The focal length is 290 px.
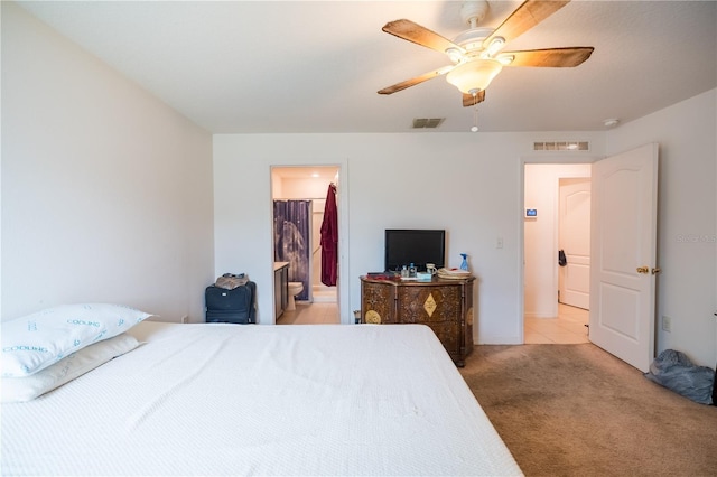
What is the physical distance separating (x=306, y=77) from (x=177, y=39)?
2.51 ft

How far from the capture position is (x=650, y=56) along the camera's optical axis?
1796 mm

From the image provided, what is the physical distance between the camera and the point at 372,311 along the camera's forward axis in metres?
2.85

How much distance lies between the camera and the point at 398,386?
3.70 feet

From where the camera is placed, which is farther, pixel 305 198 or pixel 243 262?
pixel 305 198

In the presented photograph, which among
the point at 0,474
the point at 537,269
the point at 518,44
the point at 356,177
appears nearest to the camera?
the point at 0,474

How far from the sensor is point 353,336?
1.67 meters

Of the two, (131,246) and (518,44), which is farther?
(131,246)

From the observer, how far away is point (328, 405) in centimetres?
100

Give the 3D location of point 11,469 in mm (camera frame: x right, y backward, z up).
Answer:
(-871, -727, -581)

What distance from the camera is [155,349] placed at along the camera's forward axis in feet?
4.78

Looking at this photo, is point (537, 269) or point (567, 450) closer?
point (567, 450)

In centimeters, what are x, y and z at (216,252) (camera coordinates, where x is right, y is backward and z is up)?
(-160, -327, -16)

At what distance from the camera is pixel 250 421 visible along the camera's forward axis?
0.92 metres

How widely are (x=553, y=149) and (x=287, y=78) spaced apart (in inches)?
114

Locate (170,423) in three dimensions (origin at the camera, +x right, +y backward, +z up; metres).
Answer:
(-0.58, -0.90, -0.58)

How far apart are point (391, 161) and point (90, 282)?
8.92 feet

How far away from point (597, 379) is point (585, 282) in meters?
2.58

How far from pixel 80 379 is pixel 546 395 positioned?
9.35ft

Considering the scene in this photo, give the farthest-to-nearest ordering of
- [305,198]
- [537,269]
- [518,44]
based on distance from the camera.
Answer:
[305,198] → [537,269] → [518,44]

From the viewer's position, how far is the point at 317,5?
1391 mm

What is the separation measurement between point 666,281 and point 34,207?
4.56 meters

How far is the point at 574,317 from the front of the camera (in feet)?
13.7
